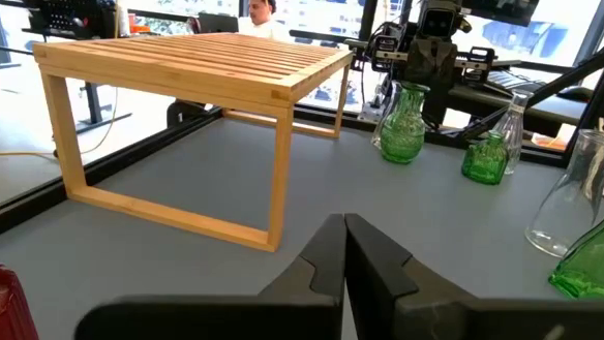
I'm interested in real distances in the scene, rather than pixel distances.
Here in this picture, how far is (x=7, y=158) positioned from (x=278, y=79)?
2.666m

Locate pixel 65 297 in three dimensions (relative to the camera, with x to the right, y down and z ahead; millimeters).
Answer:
(-186, 100, 265)

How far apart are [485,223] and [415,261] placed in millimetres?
429

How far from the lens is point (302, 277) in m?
0.065

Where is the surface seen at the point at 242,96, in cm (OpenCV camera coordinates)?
(-4.9, -6.1, 27.8)

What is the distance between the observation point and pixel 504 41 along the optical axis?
2908mm

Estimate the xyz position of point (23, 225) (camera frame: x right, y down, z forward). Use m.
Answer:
(-0.277, 0.056, 0.337)

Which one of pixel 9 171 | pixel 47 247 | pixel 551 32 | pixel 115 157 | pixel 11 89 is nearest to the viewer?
pixel 47 247

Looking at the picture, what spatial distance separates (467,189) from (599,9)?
3326 mm

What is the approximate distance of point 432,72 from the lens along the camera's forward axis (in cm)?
49.7

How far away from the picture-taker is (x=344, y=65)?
54.1 centimetres

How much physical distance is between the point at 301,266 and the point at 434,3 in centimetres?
57.3

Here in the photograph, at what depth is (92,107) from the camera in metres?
2.883

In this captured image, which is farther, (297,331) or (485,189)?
(485,189)

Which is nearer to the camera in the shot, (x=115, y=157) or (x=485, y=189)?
(x=115, y=157)

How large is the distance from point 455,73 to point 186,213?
0.440 m

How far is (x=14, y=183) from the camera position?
6.325 feet

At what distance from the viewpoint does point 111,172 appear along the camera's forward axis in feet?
1.469

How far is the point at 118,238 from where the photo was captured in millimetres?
334

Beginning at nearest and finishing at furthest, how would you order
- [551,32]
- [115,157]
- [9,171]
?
[115,157] → [9,171] → [551,32]

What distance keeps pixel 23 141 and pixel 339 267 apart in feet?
10.254

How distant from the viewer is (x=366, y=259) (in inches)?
2.92

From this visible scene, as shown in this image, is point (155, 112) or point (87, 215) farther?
point (155, 112)
